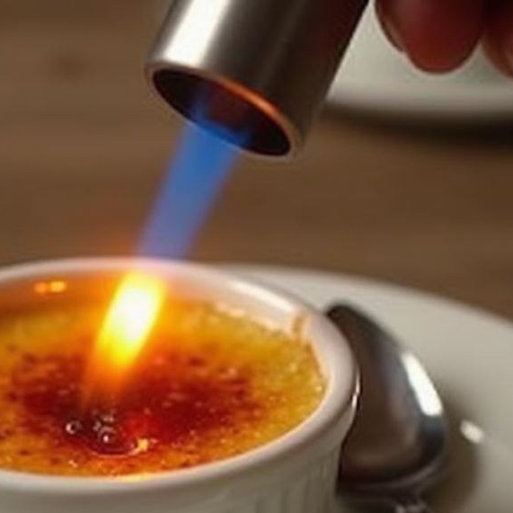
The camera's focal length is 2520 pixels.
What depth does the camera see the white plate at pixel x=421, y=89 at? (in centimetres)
65.3 centimetres from the camera.

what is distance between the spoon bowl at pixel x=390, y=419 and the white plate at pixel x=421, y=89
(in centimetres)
~17.8 centimetres

